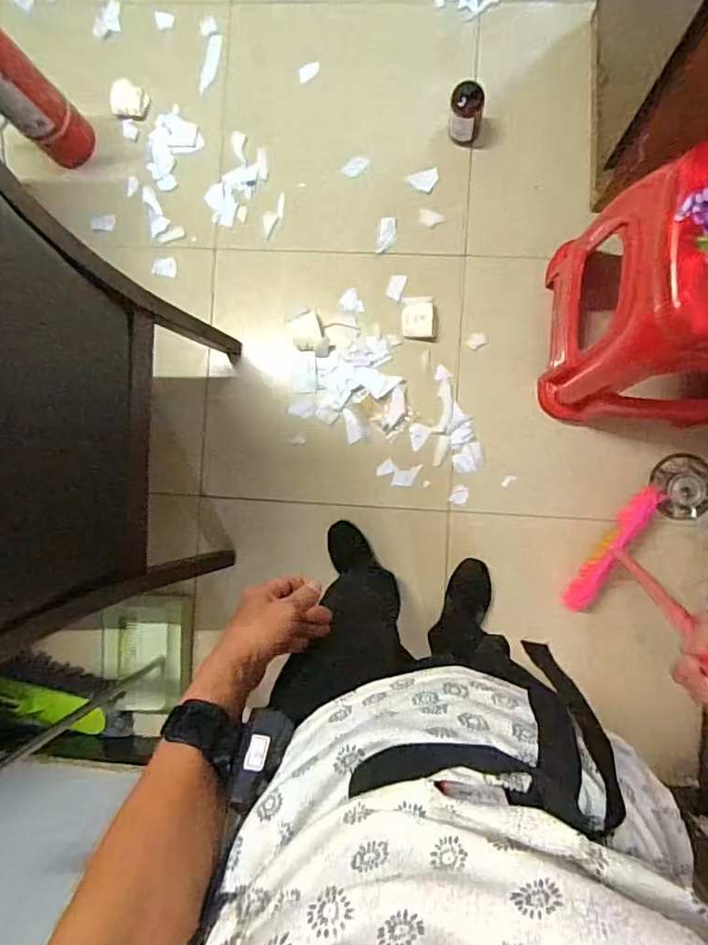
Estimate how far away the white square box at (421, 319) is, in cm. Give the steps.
Endpoints: (418, 297), (418, 341)
True span ≈ 10.0 cm
Span in pixels = 341 − 297 = 44 px
Focal length ≈ 550 px
Depth = focal length × true span / span in pixels = 550 × 10.0 / 44 = 125.0 cm
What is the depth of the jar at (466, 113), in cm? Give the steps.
Endpoints: (470, 79), (461, 146)
True span ≈ 14.6 cm
Span in pixels = √((470 − 461)² + (146 − 79)²) = 68 px
Depth = focal length × true span / span in pixels = 550 × 14.6 / 68 = 118.1 cm
